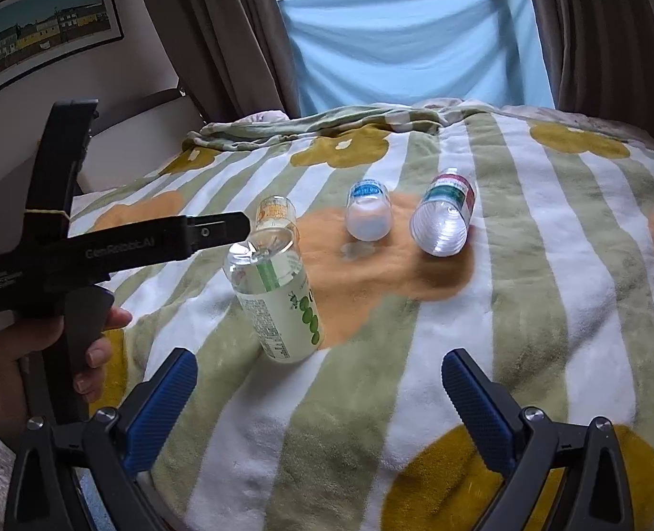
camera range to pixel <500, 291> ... 23.8 cm.
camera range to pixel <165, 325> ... 31.0 cm.
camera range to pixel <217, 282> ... 36.4 cm.
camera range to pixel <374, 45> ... 92.1 cm.
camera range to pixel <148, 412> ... 6.9 cm.
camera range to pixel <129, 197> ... 66.5 cm.
